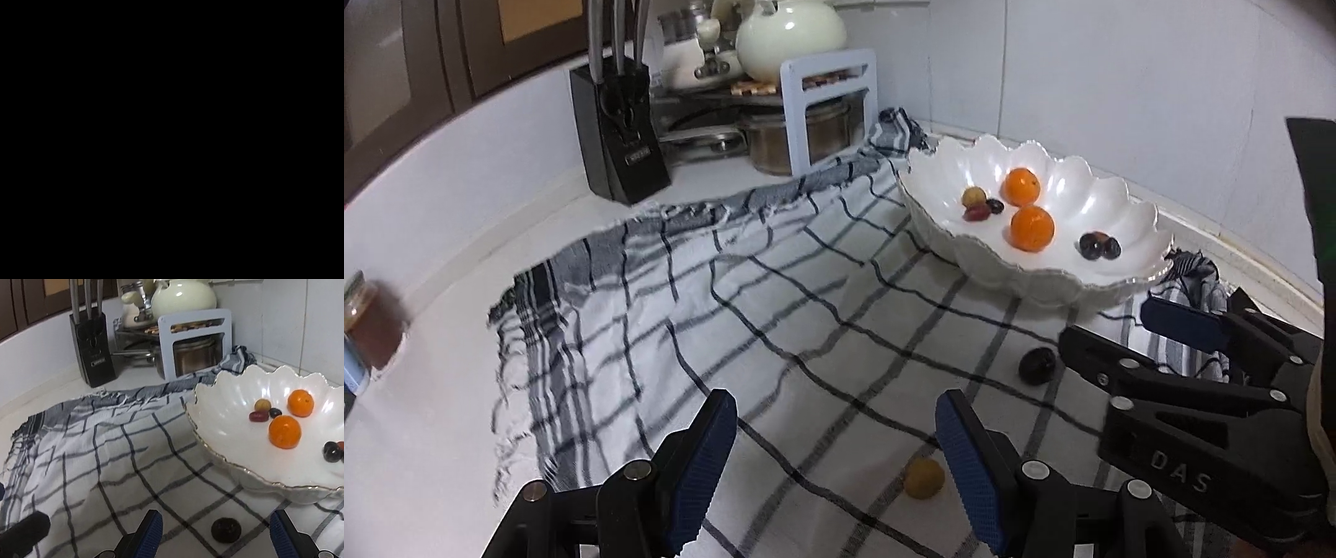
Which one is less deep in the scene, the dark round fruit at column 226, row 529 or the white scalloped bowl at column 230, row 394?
the dark round fruit
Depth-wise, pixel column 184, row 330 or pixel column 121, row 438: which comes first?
pixel column 121, row 438
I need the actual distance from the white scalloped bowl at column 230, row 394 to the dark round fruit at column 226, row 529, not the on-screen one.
0.229 metres
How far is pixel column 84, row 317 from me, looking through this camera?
0.502 metres
